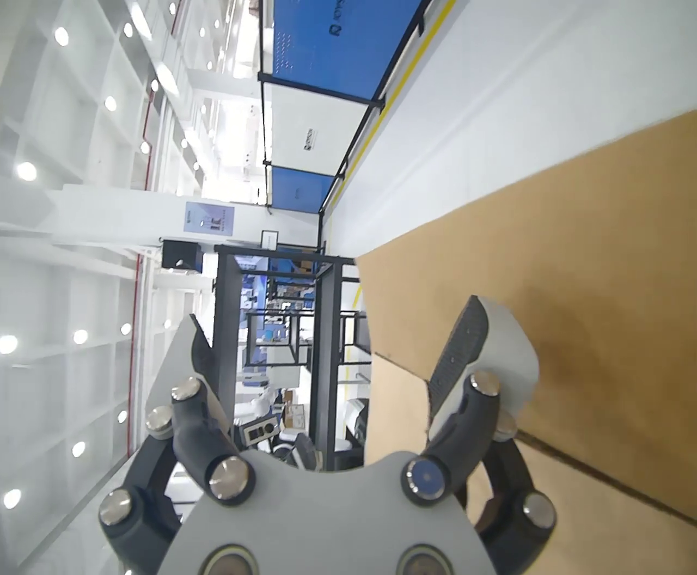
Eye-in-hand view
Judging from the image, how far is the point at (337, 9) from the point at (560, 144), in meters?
1.576 meters or so.
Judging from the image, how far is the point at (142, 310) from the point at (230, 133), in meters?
3.523 meters or so.
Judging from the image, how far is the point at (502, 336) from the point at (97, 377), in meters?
5.566 meters or so.
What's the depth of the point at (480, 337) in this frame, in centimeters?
About 7.9 centimeters from the camera.
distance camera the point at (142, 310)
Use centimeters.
Estimated at 434.7 centimeters.
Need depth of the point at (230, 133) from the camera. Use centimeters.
Maybe 478.6 centimeters.
